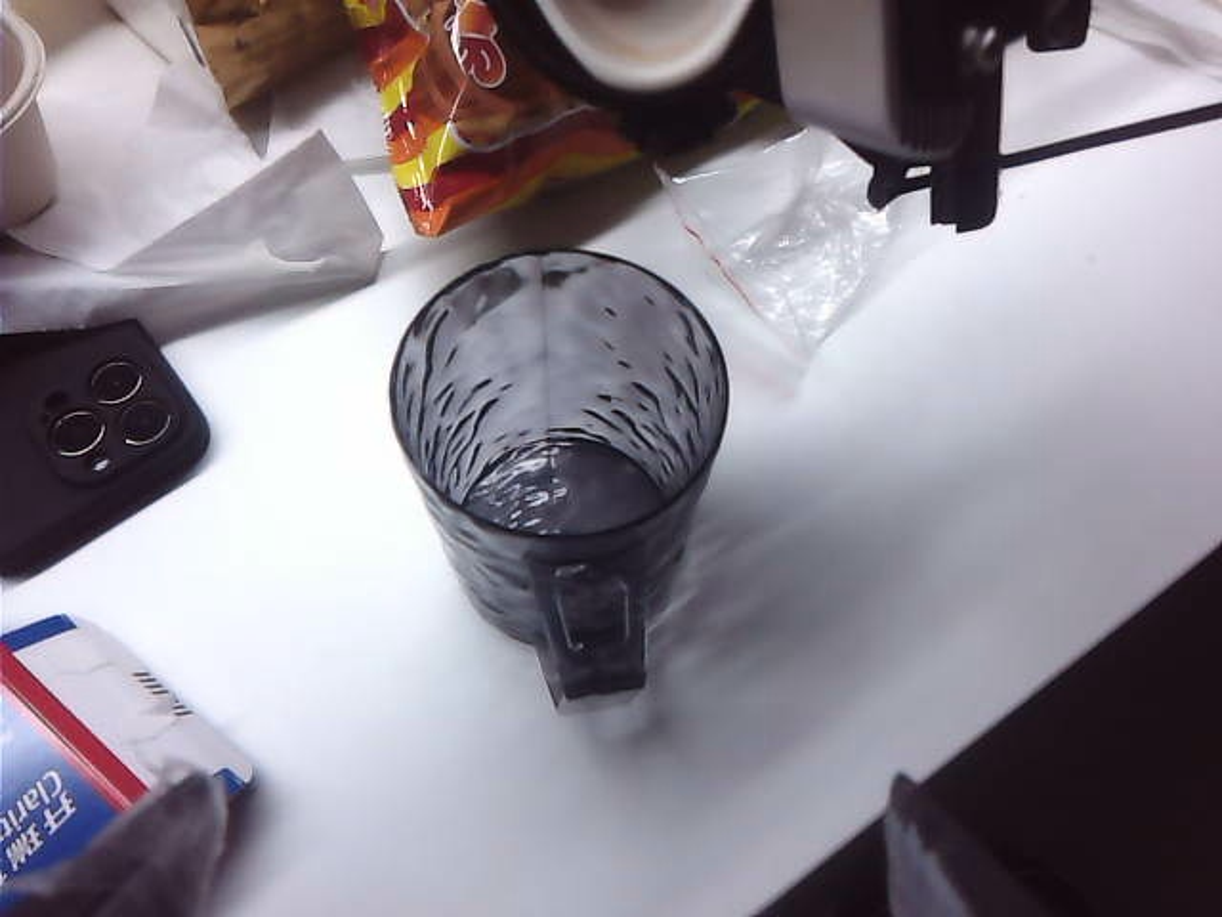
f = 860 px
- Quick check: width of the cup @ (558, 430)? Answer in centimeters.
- 7.0 cm, roughly.
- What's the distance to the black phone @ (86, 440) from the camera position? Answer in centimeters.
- 27.5 cm or so.
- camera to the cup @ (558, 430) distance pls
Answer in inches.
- Looks like 11.0 in.
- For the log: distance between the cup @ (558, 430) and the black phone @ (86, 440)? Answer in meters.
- The distance is about 0.148 m.
